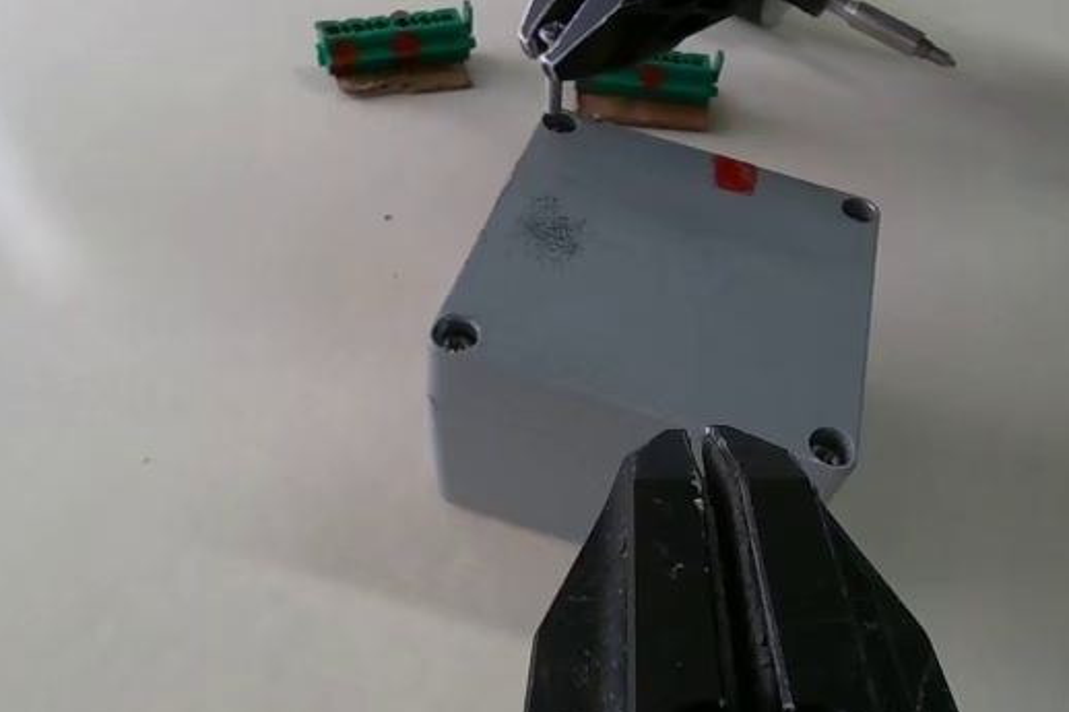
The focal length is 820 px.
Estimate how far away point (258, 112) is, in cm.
24.7
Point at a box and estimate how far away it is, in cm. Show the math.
Pixel: (640, 341)
Opposite edges: (447, 291), (862, 410)
Apparent size = √((862 − 447)² + (410 − 291)²) = 432 px
Physical size ≈ 7.7 cm
Distance from the camera = focal length × physical size ÷ apparent size = 820 × 7.7 ÷ 432 = 14.6 cm
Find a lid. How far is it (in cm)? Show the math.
Pixel: (671, 261)
Opposite edges: (481, 233), (866, 342)
Apparent size = √((866 − 481)² + (342 − 233)²) = 400 px
Physical size ≈ 7.6 cm
Distance from the camera = focal length × physical size ÷ apparent size = 820 × 7.6 ÷ 400 = 15.6 cm
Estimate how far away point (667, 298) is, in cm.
15.4
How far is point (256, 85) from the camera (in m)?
0.253
